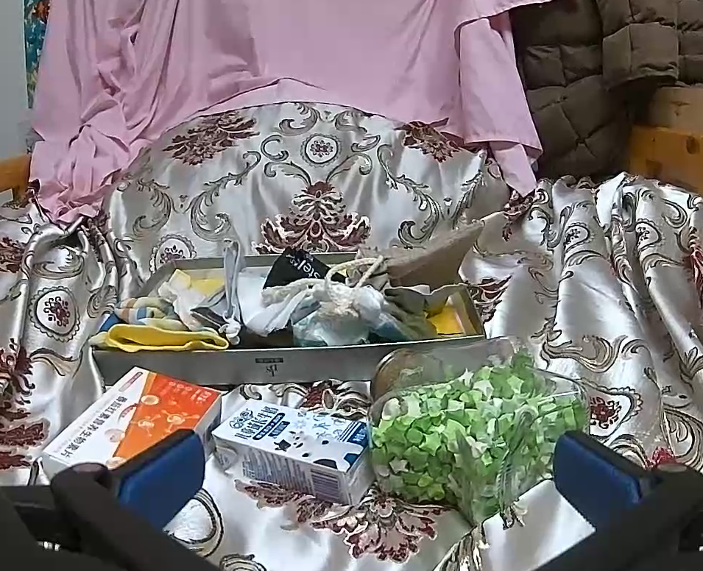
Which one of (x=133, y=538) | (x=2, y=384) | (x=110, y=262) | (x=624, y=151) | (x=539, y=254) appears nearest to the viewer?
(x=133, y=538)

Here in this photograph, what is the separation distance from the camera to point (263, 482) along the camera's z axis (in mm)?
339

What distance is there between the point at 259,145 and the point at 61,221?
352 millimetres

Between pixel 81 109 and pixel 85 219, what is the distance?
496 mm

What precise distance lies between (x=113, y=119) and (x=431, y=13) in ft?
2.37

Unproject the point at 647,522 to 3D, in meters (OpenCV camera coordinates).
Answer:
(0.044, 0.035, 0.067)

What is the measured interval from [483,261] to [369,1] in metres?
0.73

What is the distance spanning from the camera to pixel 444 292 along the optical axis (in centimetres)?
54.4

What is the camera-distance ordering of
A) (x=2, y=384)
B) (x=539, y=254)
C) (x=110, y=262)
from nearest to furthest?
(x=2, y=384) < (x=110, y=262) < (x=539, y=254)

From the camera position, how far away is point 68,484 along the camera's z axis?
8.1 centimetres

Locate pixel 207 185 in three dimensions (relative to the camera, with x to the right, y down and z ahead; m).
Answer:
(-0.207, -0.145, 0.761)

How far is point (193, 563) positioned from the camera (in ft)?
0.20

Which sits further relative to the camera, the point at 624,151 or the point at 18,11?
the point at 18,11

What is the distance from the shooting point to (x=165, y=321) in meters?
0.46

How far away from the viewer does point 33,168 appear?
0.89 metres

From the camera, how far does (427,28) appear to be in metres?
1.11

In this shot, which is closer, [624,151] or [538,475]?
[538,475]

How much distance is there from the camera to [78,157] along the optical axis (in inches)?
36.56

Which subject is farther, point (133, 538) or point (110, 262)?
point (110, 262)

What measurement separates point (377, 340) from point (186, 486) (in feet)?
1.15

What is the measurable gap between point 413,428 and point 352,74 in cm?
95.9

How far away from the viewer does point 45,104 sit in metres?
1.09

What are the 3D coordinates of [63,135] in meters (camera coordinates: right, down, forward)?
(-0.652, -0.341, 1.083)
